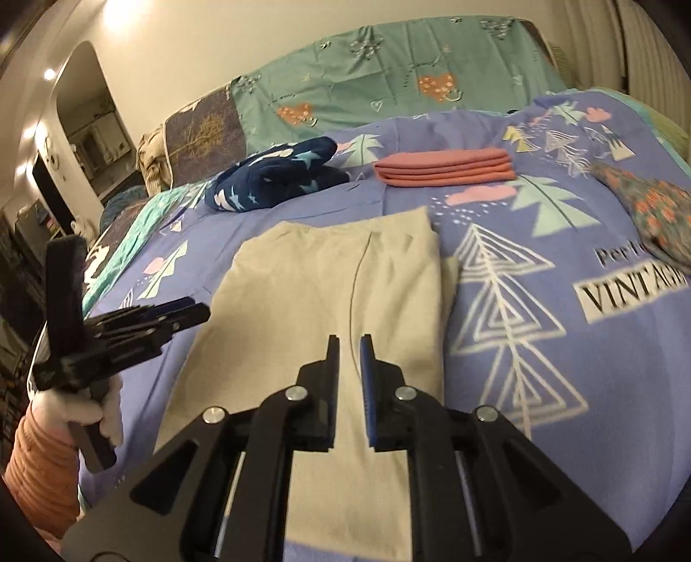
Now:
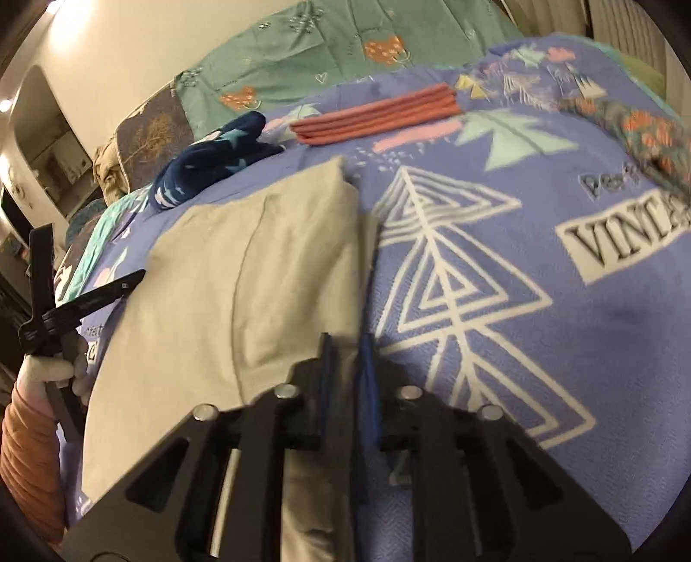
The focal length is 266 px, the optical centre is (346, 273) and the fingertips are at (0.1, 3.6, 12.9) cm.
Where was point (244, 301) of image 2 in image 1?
[357, 318]
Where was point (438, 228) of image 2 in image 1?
[500, 276]
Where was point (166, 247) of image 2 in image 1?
[257, 255]
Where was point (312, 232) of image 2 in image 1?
[410, 267]
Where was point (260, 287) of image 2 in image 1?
[371, 308]
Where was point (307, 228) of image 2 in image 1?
[406, 263]
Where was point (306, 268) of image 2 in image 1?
[406, 295]
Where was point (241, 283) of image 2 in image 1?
[354, 302]
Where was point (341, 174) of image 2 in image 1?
[429, 223]
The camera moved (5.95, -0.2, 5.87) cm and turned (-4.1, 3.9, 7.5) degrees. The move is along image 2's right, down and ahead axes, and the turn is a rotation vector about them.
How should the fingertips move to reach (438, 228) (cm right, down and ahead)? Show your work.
Same point in image 1: (500, 276)
Lens distortion: too large to triangulate
Estimated depth: about 13.8 cm
Right of the camera: about 5.1 cm
Down from the camera: about -2.5 cm
Offset = (right, down, depth) - fingertips = (5.1, -2.5, 13.8) - (0.1, 3.6, 12.9) = (5.0, -6.1, 0.9) cm
Would the fingertips close on that exact spot? no
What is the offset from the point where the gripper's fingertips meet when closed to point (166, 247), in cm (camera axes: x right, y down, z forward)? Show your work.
Same point in image 1: (257, 255)
Lens distortion: too large to triangulate
Estimated depth: about 24.2 cm
Right of the camera: about -19.6 cm
Down from the camera: about -2.9 cm
Offset = (right, down, depth) - fingertips = (-19.6, -2.9, 24.2) - (0.1, 3.6, 12.9) = (-19.7, -6.5, 11.3) cm
Would the fingertips close on that exact spot? no
